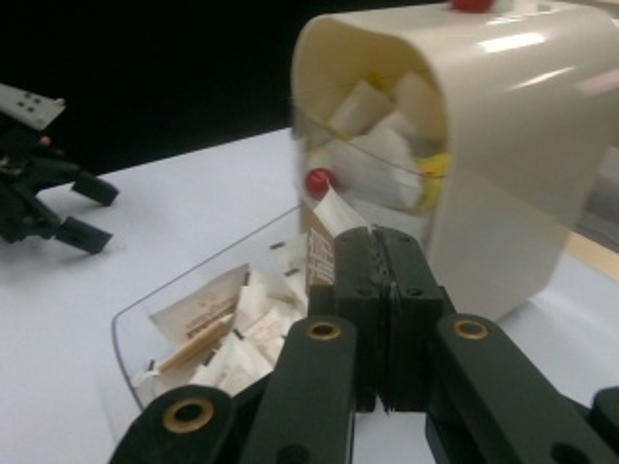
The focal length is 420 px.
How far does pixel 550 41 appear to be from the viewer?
0.627 ft

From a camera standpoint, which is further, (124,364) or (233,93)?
(233,93)

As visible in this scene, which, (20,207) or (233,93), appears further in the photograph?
(233,93)

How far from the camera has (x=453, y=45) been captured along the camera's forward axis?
170 millimetres

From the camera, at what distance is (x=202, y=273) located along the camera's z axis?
0.883 feet

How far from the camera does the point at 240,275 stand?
0.922 ft

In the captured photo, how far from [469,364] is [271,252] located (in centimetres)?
23.4

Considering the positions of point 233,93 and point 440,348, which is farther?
point 233,93

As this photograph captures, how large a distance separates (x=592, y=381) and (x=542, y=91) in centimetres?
20.9

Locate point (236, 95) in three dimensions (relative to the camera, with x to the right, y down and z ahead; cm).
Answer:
(-12.2, -23.1, 71.9)

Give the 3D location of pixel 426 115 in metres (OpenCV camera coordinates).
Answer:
(0.063, -0.062, 0.221)

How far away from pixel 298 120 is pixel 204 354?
0.15 m

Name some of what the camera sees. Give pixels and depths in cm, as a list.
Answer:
- dispenser (503, 145): 18.3 cm

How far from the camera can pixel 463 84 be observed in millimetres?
163

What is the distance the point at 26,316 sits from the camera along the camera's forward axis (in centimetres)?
32.9

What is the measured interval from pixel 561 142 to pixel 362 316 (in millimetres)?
189

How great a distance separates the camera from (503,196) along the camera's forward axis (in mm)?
207

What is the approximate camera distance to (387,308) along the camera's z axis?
8.3 centimetres
